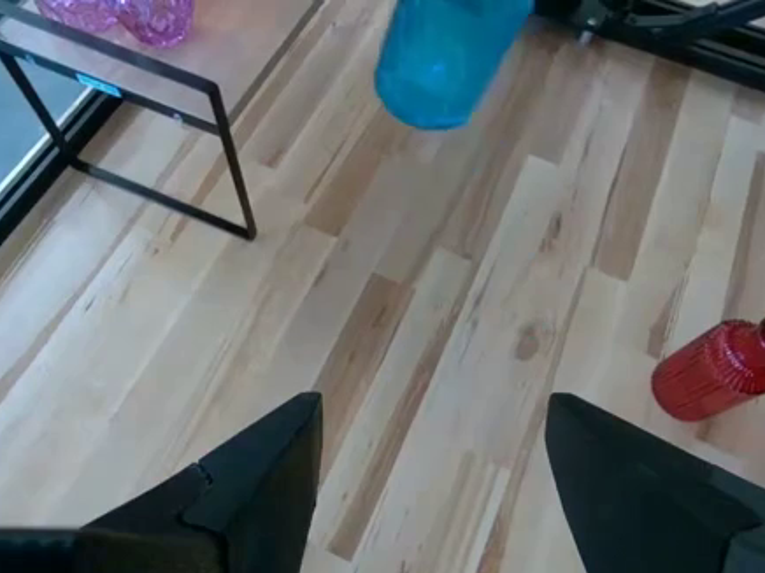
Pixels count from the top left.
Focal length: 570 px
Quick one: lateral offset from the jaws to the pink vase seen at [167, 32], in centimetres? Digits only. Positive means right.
-17.6

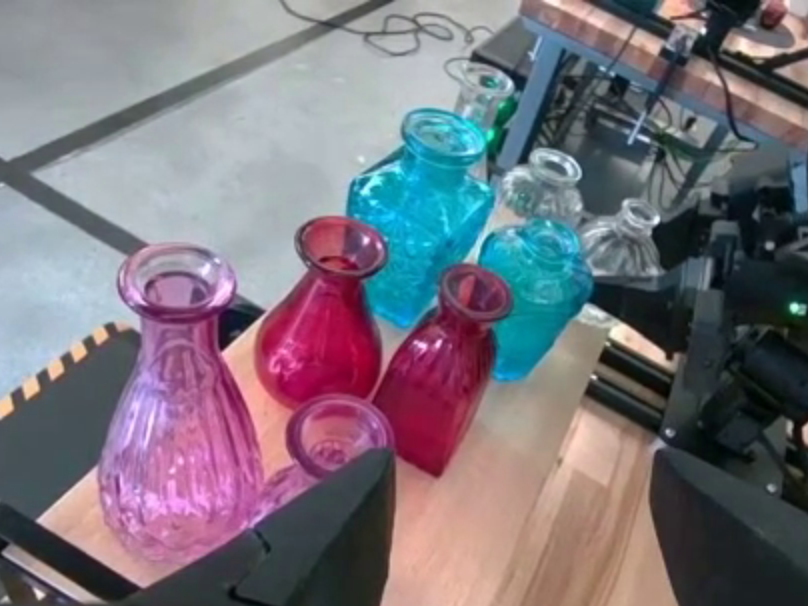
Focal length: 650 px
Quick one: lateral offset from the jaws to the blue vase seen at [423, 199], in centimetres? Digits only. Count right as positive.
-3.9

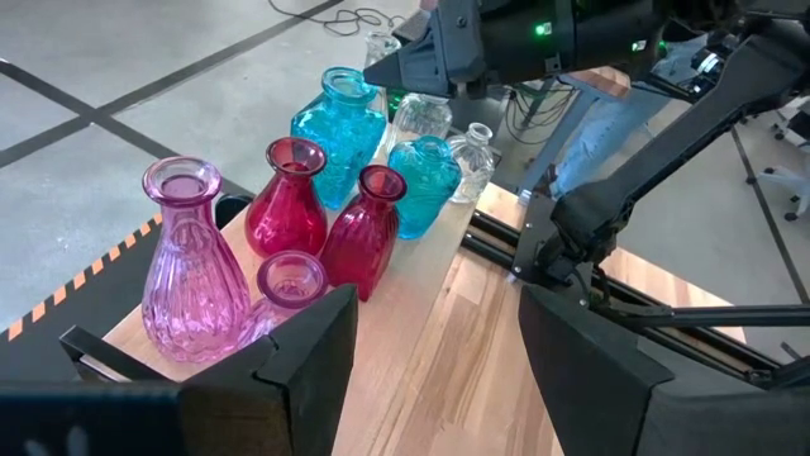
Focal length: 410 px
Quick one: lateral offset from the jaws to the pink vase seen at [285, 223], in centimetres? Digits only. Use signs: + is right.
-10.6

